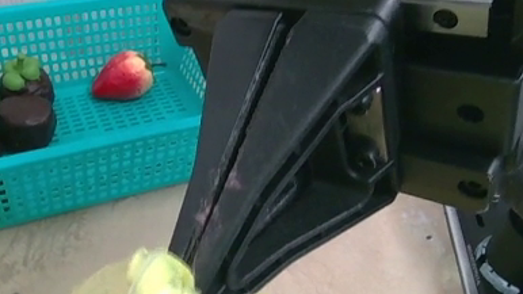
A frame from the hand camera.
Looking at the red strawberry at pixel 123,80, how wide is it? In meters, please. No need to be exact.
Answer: It's about 0.06 m across.
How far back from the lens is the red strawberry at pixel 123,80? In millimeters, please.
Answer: Somewhere near 605 mm.
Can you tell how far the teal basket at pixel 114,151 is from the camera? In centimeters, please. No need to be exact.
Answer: Looks like 44 cm.
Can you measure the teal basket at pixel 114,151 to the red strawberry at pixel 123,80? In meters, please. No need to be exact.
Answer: Looks like 0.19 m.
